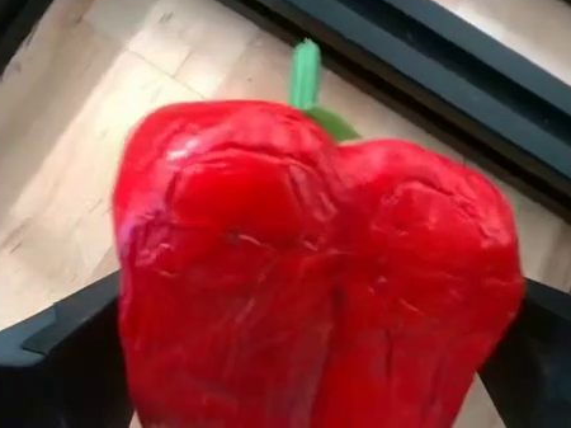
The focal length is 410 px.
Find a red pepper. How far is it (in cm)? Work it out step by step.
Position in the image: (311, 269)
Endpoints: (119, 264), (518, 264)
Size in the image = 518 - 119 = 399 px
Actual size ~ 6.7 cm
Depth = focal length * actual size / size in the image = 410 * 6.7 / 399 = 6.9 cm
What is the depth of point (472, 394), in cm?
11.1
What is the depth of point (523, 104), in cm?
10.6
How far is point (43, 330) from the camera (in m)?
0.065
